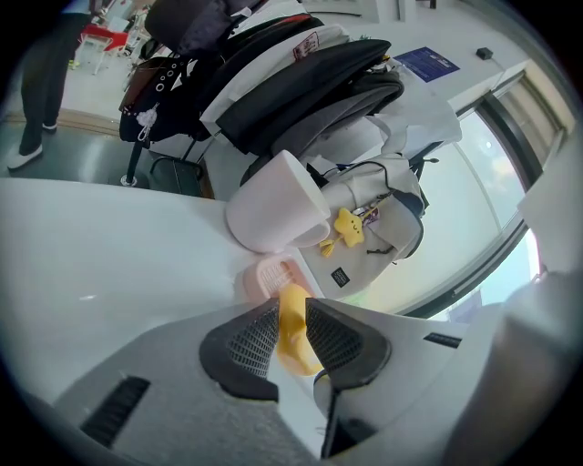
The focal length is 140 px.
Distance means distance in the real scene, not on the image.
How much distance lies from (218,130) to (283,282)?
61.5 cm

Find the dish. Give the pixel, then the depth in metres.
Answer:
(271, 276), 0.145 metres

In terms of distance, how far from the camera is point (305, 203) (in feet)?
0.367

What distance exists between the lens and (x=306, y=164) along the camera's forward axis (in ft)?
1.303

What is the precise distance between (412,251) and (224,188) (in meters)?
1.141

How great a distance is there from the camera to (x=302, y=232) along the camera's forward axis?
0.145 m

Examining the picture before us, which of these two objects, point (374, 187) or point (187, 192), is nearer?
point (374, 187)

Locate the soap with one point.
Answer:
(291, 332)

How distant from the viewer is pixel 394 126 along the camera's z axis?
0.298m

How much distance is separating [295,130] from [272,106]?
0.329 feet

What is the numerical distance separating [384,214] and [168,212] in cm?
41.9

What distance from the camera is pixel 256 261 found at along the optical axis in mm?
149

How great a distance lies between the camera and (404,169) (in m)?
0.335

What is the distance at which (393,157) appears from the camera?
1.022ft

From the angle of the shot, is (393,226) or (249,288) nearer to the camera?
(249,288)

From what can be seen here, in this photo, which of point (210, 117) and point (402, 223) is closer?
point (402, 223)

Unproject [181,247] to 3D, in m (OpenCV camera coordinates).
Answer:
(-0.089, 0.013, 0.094)

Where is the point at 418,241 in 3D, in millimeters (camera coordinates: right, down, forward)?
(317, 27, 270)

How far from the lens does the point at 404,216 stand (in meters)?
0.295
